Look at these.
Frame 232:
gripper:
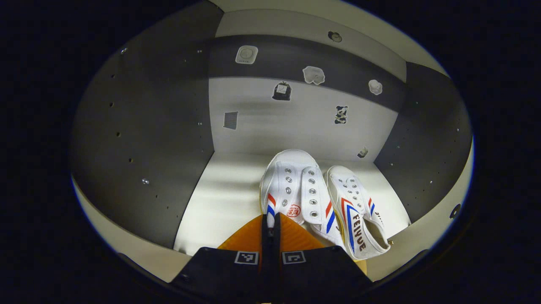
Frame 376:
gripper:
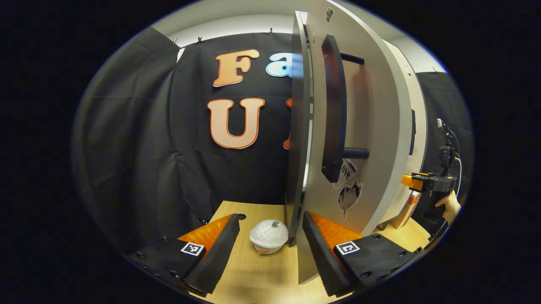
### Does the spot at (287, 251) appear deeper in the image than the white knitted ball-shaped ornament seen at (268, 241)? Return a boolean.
True

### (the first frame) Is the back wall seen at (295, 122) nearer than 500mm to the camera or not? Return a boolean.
True

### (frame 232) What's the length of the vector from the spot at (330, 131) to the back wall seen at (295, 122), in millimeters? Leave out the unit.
91

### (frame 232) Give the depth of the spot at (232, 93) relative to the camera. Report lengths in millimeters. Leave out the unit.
246

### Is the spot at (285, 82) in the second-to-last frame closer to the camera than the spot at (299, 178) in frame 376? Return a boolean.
True

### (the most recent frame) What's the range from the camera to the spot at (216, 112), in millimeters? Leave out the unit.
665

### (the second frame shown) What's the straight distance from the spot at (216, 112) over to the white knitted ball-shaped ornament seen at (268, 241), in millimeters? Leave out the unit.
712

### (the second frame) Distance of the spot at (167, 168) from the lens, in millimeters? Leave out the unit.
590

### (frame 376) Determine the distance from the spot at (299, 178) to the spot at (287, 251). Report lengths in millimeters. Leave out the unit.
388

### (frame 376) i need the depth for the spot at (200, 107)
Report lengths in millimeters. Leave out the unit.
666

